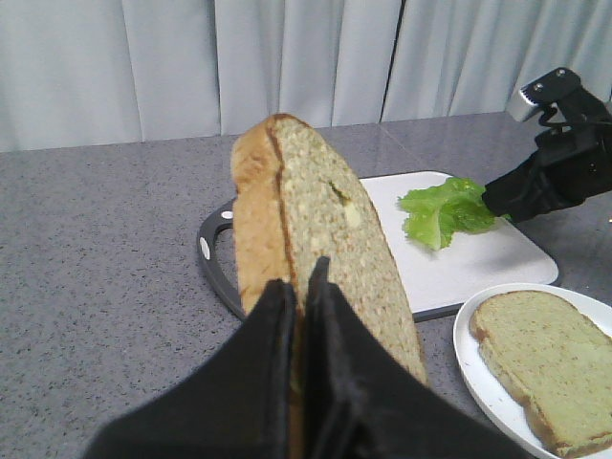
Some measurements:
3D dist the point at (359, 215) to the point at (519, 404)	0.26 m.
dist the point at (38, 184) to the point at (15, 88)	0.14 m.
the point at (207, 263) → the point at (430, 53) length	0.56 m.
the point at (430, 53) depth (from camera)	0.80 m.
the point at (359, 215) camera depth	0.18 m.
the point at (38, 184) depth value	0.59 m.
